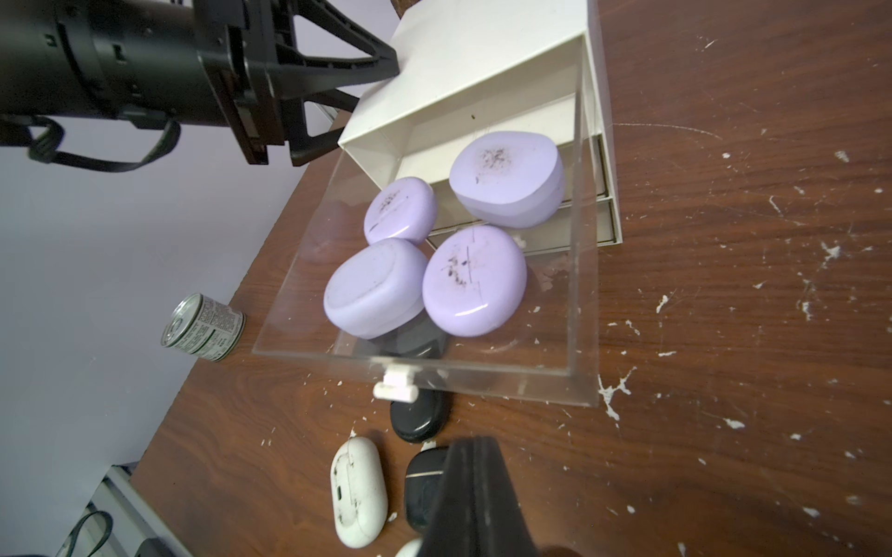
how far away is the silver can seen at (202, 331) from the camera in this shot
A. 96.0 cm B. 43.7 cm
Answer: B
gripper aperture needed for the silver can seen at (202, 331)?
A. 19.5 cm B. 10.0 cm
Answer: B
